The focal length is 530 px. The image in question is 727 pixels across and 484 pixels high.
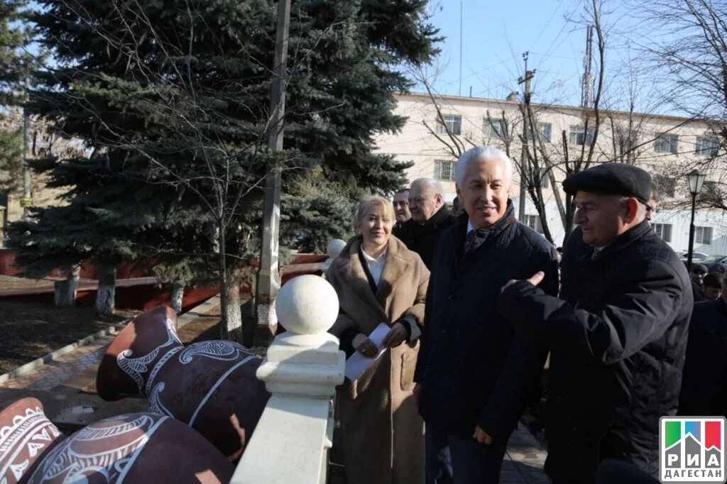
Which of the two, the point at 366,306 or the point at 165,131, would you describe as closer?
the point at 366,306

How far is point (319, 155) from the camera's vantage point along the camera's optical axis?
8.35 meters

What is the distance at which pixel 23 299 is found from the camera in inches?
448

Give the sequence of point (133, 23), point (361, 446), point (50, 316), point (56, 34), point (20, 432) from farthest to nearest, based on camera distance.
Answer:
point (50, 316), point (56, 34), point (133, 23), point (361, 446), point (20, 432)

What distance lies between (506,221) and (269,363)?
1095mm

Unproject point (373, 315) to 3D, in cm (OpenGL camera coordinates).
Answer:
(6, -41, -293)

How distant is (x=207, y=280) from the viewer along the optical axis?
26.9 ft

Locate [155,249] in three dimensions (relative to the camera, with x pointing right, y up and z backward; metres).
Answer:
(-3.06, -0.11, -7.76)

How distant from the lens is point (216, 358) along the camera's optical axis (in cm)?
293

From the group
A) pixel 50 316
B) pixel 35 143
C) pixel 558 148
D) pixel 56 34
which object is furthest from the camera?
pixel 35 143

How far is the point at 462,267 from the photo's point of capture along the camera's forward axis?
221 centimetres

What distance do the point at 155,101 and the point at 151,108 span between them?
1.01 meters

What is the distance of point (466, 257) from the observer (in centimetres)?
220

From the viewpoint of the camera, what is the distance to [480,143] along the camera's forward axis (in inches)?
829

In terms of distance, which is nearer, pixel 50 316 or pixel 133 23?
pixel 133 23

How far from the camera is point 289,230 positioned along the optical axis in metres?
8.64

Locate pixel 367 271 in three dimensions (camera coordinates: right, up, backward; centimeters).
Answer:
(2, -17, -302)

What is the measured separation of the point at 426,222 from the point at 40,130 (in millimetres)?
7148

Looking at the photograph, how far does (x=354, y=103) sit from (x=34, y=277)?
550cm

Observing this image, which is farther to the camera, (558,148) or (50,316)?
(558,148)

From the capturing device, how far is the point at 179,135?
648 centimetres

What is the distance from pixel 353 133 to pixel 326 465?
732cm

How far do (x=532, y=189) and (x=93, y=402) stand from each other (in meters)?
9.26
